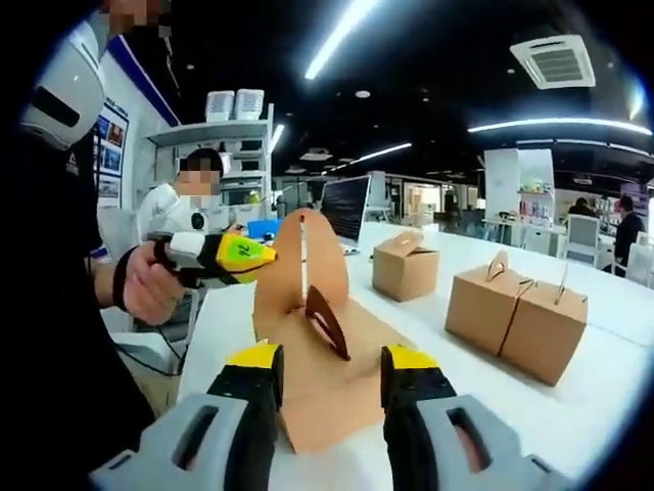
A string stretched from the spot at 457,108 to the spot at 213,309 would measure 4.093 metres.
The nearer to the camera, of the spot at 457,108 and the spot at 343,367, is the spot at 343,367.
Of the spot at 213,309 and the spot at 198,266, the one in front from the camera's view is the spot at 198,266.
From the camera's viewpoint, the closer of the spot at 306,339 and the spot at 258,311 is the spot at 306,339.
The vector from the spot at 343,367 to the spot at 258,311 has a length of 0.089 metres.
The spot at 437,255 has a depth from the camera of 0.378 metres.
